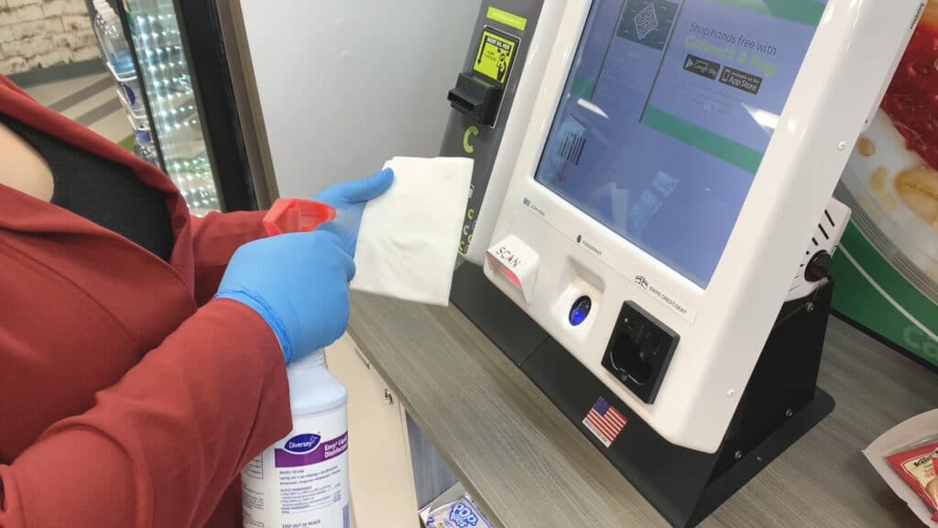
depth at the blue nitrile glove located at (294, 288) (centimeters) ... 69.6
straight-line distance pixel (60, 274) to the red spray nozzle located at (297, 216) (centimeters) ... 28.4
lens-to-white paper towel distance (centimeters) ... 81.4
measured depth of the black kiosk base (centimeters) ... 77.5
camera depth of the red spray nozzle (centimeters) ... 81.6
pixel (591, 226) camera depth (centimeters) ... 75.6
camera depth of pixel (60, 274) (centimeters) ... 55.9
pixel (752, 303) z-depth (centimeters) ... 63.8
